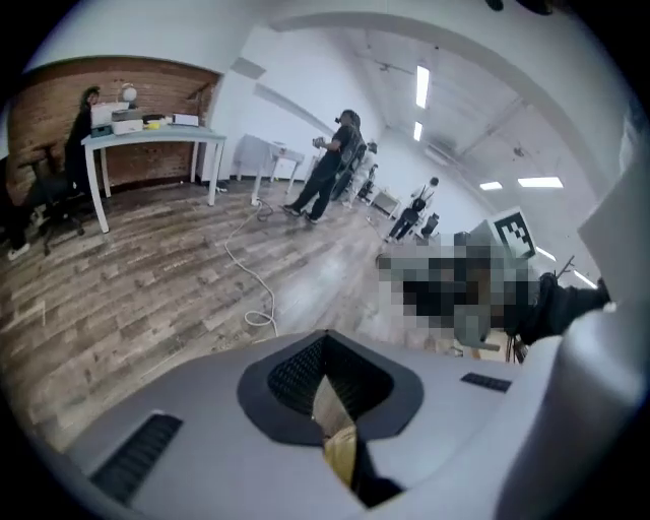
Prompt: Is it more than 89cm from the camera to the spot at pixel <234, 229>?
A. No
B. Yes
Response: B. Yes

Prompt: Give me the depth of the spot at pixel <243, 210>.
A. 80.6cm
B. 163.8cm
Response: B. 163.8cm

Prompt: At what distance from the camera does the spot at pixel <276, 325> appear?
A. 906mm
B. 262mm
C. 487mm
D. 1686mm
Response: A. 906mm

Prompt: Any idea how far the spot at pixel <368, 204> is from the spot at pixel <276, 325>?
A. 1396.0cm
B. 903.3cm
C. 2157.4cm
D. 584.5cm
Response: D. 584.5cm

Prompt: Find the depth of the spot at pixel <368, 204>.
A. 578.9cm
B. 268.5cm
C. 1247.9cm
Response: A. 578.9cm

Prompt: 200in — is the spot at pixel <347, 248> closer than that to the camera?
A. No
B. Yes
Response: B. Yes

